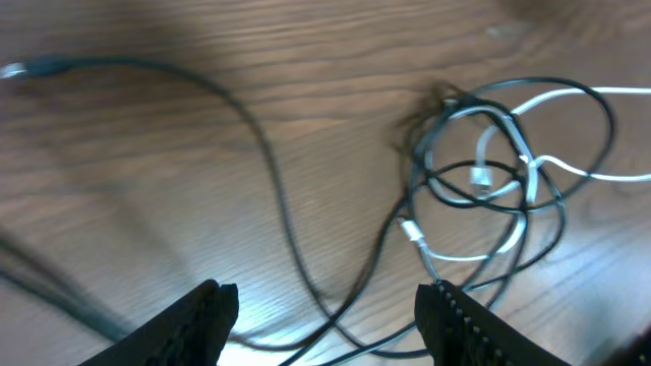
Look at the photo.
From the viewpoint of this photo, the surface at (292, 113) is 26 centimetres away.
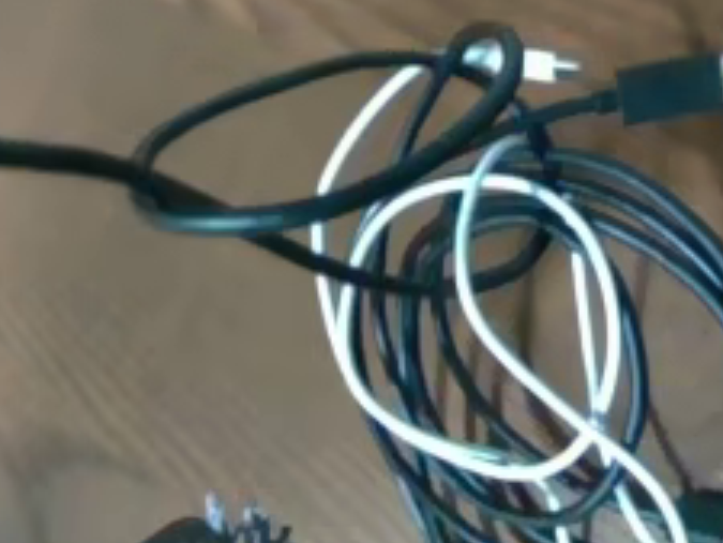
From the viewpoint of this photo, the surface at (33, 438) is 50 centimetres away.
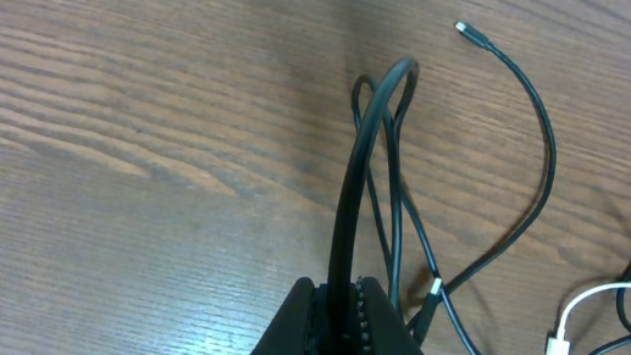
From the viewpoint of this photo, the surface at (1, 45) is 28 centimetres away.
